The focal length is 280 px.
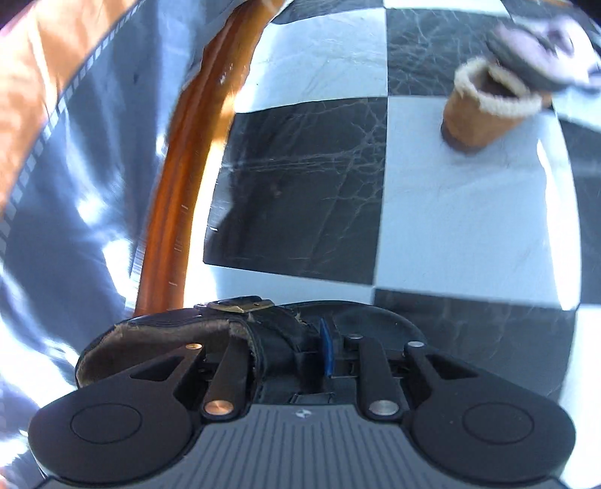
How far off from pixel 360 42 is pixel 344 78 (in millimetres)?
103

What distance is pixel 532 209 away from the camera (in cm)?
25.2

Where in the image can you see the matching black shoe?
(210,335)

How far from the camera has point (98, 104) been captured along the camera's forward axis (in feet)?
0.834

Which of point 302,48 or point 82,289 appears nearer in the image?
point 82,289

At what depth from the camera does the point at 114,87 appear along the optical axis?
26.8 centimetres

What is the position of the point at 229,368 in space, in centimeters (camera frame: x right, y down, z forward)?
(-2.0, 3.0, 7.2)

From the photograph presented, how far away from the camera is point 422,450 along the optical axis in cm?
4.1

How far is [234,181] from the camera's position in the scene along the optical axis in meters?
0.437

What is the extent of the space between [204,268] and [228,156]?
7.71 inches

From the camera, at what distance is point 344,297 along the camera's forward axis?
33.9 centimetres

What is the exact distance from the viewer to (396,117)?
34.2 centimetres

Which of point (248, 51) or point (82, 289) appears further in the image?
point (248, 51)

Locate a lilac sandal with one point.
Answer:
(533, 56)

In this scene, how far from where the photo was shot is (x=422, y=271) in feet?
1.000

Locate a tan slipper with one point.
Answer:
[488, 109]

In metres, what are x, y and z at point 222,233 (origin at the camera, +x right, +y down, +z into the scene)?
(-0.126, -0.041, 0.429)

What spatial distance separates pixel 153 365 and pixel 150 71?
0.456 meters

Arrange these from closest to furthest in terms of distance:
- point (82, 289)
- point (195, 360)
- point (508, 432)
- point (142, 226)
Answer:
point (508, 432)
point (195, 360)
point (82, 289)
point (142, 226)

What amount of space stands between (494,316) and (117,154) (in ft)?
1.681
